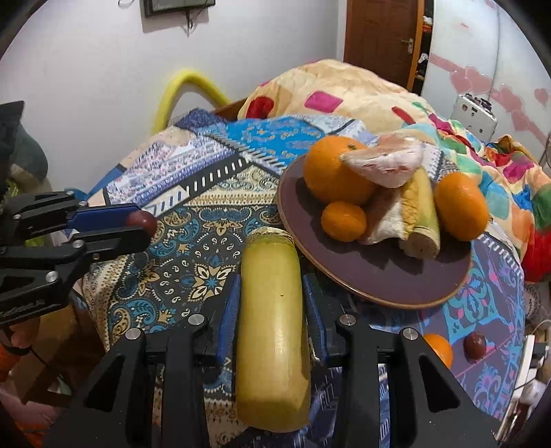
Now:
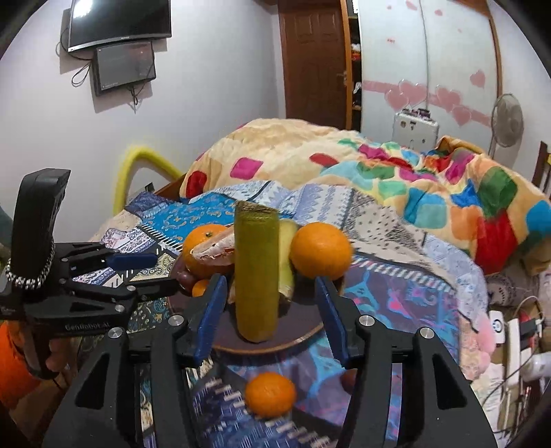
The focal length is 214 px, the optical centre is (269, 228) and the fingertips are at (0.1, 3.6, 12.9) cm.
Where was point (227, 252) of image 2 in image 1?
[400, 169]
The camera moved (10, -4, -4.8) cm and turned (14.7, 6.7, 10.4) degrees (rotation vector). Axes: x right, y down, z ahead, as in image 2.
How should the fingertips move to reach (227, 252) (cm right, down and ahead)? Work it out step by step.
Same point in image 1: (400, 169)
Lens distortion: too large to triangulate
Depth ≈ 17.5 cm
Right of the camera = (x - centre x) * depth / focal length = (227 - 269) * 17.5 / 214 = -3.4 cm
Down from the camera = (y - centre y) * depth / focal length = (252 - 228) * 17.5 / 214 = 2.0 cm
From the fingertips = (right, down, depth) - fingertips = (-3.4, 2.0, 17.5) - (0.1, 3.6, 12.9) = (-3.5, -1.6, 4.6) cm
Between the fingers? no
